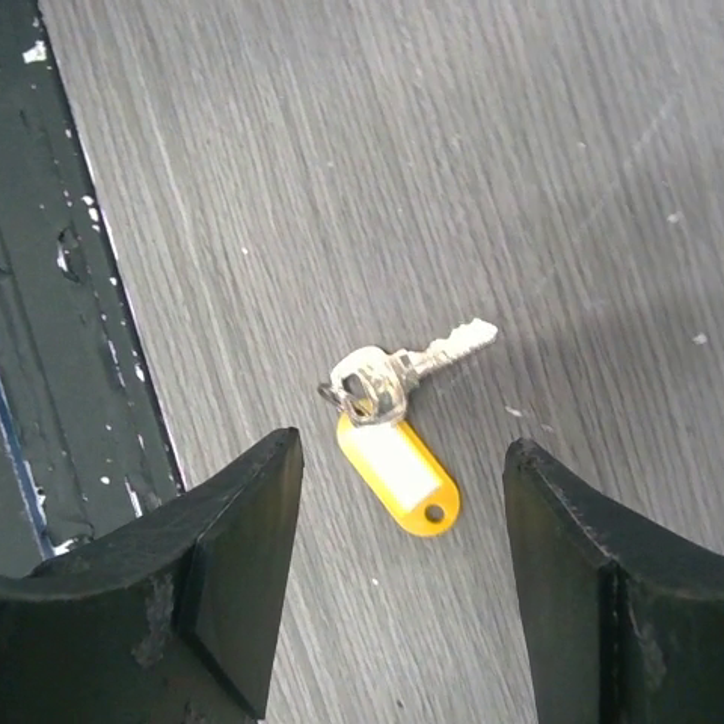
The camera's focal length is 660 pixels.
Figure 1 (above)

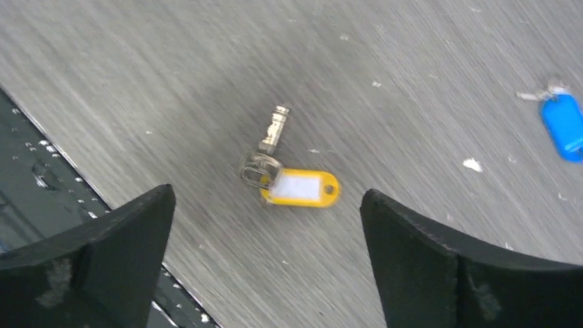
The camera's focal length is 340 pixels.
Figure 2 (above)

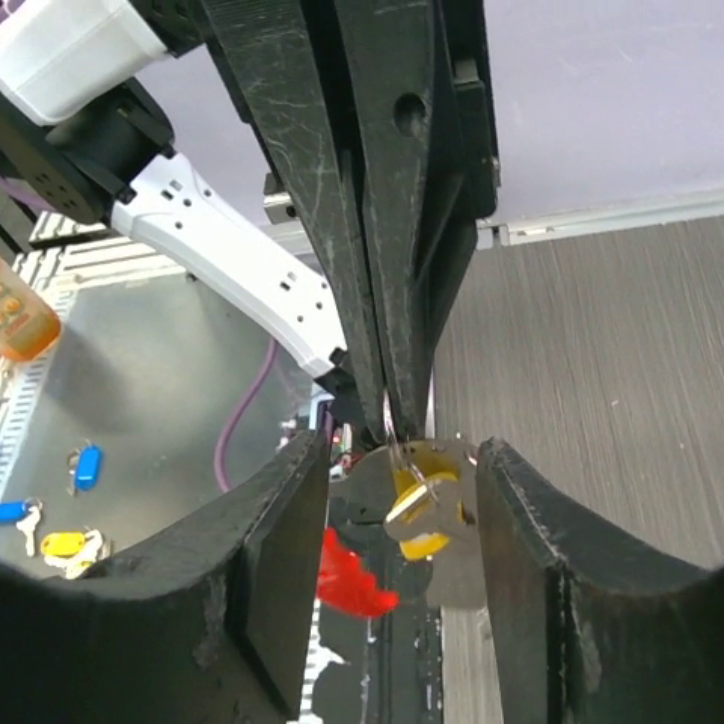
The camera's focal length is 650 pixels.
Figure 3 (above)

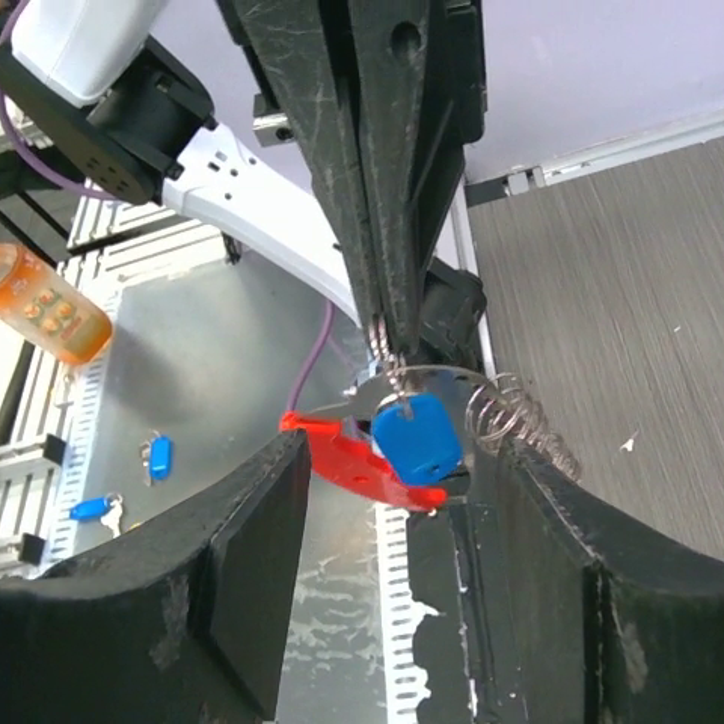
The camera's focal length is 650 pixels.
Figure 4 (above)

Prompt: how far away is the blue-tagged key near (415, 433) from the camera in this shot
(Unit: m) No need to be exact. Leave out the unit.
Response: 0.18

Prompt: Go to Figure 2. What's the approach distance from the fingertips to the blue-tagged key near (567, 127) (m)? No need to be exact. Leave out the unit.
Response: 0.07

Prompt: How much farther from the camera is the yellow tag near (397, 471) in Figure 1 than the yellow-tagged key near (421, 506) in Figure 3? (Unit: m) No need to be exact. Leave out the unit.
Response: 0.03

